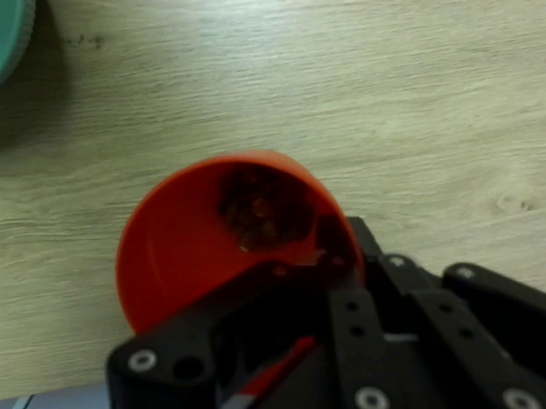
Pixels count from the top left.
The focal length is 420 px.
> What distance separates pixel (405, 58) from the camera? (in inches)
11.8 inches.
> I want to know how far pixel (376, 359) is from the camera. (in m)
0.079 metres.
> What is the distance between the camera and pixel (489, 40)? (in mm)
304 millimetres.
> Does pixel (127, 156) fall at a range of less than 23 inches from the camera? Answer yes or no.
Yes.
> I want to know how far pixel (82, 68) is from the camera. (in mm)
270 millimetres.
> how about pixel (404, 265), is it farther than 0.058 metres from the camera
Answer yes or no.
Yes.
